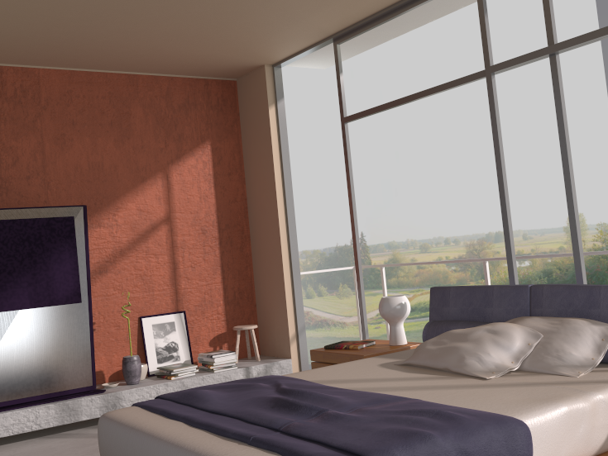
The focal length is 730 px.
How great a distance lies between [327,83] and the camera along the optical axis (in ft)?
79.3

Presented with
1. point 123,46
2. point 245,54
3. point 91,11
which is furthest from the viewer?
point 245,54

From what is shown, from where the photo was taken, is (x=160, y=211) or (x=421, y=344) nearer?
(x=421, y=344)

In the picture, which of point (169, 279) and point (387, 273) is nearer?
point (169, 279)

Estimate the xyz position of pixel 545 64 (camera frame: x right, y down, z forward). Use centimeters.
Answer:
(781, -528, 2353)

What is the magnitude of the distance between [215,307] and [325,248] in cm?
1679

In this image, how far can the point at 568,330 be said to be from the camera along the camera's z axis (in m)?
3.77

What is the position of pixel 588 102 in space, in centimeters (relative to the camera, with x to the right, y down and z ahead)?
(912, -402, 2337)

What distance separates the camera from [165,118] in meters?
7.18

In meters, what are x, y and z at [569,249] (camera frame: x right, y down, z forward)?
(8.42, 0.69, 23.31)

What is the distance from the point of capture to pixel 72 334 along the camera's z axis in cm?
607

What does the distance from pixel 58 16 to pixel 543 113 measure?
20635mm

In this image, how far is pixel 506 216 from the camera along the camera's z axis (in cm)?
495

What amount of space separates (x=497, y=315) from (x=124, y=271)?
368cm

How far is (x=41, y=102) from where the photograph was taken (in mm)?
6523

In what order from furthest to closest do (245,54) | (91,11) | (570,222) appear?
(245,54) → (91,11) → (570,222)

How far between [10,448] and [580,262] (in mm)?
4331

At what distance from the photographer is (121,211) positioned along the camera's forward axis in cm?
686

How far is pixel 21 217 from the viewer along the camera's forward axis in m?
5.98

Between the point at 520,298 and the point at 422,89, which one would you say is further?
the point at 422,89

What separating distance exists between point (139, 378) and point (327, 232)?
17.8 m

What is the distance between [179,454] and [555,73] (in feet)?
10.7

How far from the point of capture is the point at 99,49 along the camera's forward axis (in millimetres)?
6214
